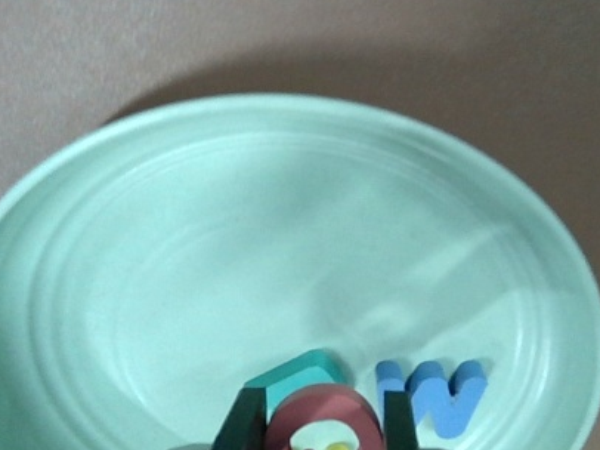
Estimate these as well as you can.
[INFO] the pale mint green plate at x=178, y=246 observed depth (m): 0.18
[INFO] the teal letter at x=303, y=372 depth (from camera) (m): 0.19
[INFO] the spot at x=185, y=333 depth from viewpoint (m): 0.20
